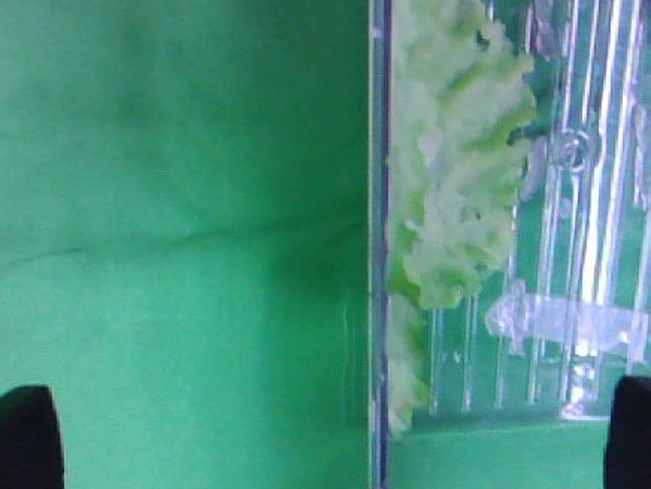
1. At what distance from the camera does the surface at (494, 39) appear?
approximately 8.1 inches
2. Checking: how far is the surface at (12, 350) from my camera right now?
approximately 8.8 inches
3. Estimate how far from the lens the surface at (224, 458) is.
approximately 9.6 inches
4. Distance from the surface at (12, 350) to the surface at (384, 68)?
approximately 5.4 inches
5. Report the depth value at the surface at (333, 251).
approximately 8.8 inches
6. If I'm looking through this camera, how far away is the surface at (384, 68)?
approximately 7.8 inches
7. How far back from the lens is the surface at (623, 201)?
approximately 8.9 inches
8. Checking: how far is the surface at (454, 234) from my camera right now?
approximately 8.8 inches
